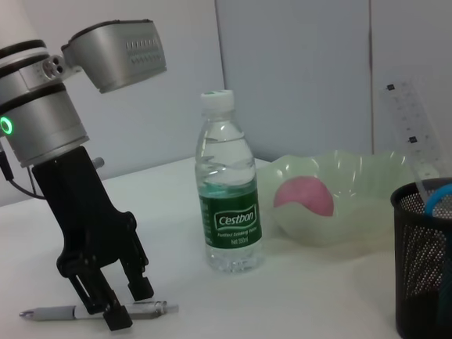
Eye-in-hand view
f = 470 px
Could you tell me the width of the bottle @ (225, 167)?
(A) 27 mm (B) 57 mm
B
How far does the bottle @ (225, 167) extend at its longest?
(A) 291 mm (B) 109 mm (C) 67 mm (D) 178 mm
D
